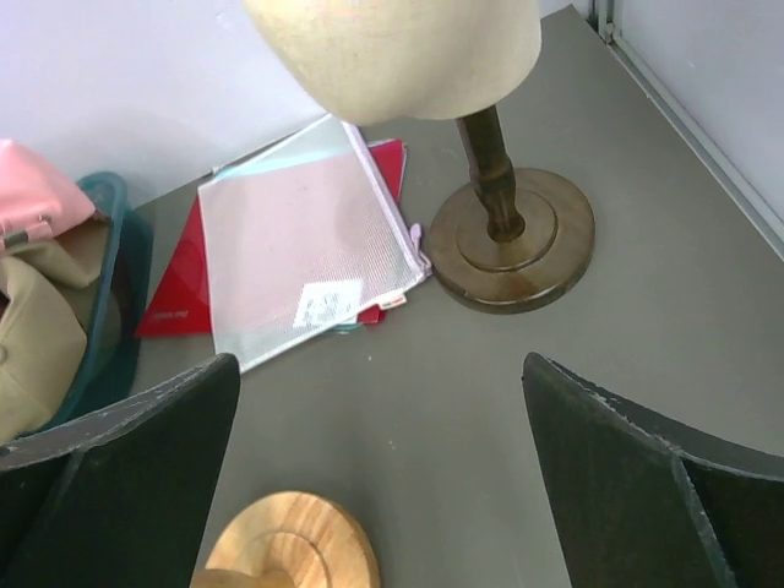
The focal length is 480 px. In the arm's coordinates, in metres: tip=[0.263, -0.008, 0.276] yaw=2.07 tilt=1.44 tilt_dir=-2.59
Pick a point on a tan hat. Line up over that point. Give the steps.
Tan hat: pixel (42, 336)
Spot straight below the gripper: (510, 499)
Error right in the image ~ -0.354 m
Error up in the image ~ 0.124 m
Image right, in the arm's axes = (cos(yaw), sin(yaw)) = (cos(2.07), sin(2.07)) = (-0.479, 0.878)
Image up, in the arm's axes = (-sin(yaw), cos(yaw)) = (-0.878, -0.479)
Move = error right * image right + error up * image up = -0.354 * (-0.479, 0.878) + 0.124 * (-0.878, -0.479) = (0.061, -0.370) m
Target = tip + move = (0.263, -0.008) + (0.061, -0.370) = (0.324, -0.378) m
Distance to move = sqrt(0.061**2 + (-0.370)**2) = 0.375 m
Lined up before moving (within 0.02 m)? 0.375 >= 0.02, so no
